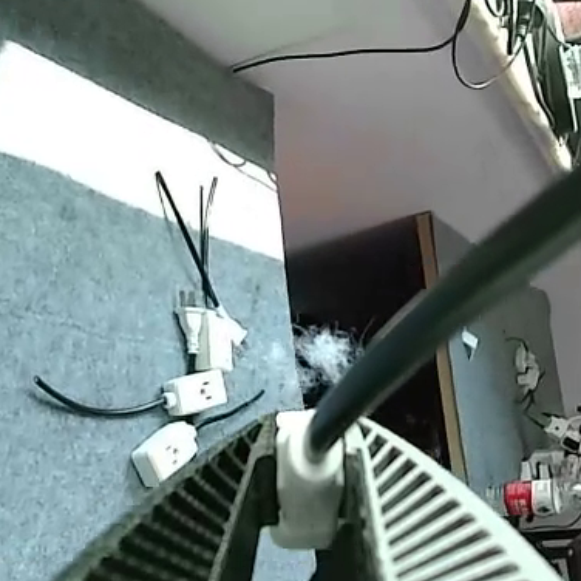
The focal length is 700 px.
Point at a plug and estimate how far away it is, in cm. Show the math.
Pixel: (303, 501)
Opposite edges: (276, 478), (343, 481)
Apparent span = √((343 − 276)² + (481 − 478)²) = 67 px
Real span ≈ 1.2 cm
Distance from the camera = focal length × real span ÷ apparent span = 700 × 1.2 ÷ 67 = 12.5 cm
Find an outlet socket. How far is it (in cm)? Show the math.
Pixel: (195, 393)
Opposite edges: (190, 374), (198, 413)
Apparent span = √((198 − 190)² + (413 − 374)²) = 40 px
Real span ≈ 3.1 cm
Distance from the camera = focal length × real span ÷ apparent span = 700 × 3.1 ÷ 40 = 54.2 cm
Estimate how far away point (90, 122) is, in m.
0.52
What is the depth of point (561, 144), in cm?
87.3
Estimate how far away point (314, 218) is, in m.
1.14
